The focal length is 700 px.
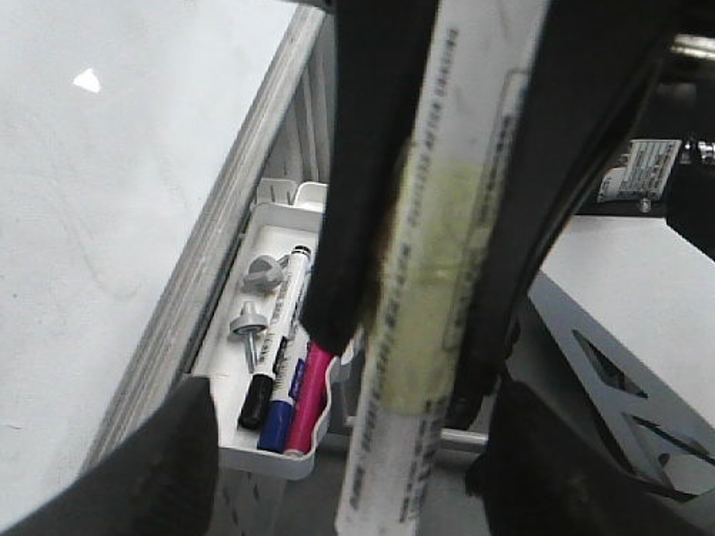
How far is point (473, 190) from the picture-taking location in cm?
10.8

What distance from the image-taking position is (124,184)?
0.977 ft

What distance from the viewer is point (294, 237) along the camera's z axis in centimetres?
56.0

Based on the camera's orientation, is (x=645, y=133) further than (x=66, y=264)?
Yes

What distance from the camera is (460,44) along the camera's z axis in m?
0.10

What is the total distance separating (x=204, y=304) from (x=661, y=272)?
298 millimetres

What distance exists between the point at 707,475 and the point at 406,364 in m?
0.43

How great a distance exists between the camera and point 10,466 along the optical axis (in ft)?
0.74

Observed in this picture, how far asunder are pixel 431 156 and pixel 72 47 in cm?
25.0

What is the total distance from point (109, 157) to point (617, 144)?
23.1 centimetres

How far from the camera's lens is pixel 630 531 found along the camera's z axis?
7.4 cm

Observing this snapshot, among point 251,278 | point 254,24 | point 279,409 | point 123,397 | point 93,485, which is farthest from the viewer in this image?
point 251,278

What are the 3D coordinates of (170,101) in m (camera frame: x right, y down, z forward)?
(-0.090, -0.080, 0.336)

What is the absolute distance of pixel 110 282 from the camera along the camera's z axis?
0.28 metres

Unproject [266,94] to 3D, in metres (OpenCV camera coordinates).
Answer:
(-0.052, -0.098, 0.392)

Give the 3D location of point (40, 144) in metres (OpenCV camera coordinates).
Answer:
(-0.124, -0.048, 0.275)

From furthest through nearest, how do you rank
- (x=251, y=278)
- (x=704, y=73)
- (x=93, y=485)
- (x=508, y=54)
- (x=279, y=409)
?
(x=251, y=278) > (x=279, y=409) > (x=704, y=73) > (x=508, y=54) > (x=93, y=485)

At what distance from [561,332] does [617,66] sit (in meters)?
0.38

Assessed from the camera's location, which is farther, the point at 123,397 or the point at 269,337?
the point at 269,337

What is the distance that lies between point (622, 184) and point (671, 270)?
6.2 centimetres

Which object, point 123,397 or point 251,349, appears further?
point 251,349

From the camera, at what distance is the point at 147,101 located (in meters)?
0.33

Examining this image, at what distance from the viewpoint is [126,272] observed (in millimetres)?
282
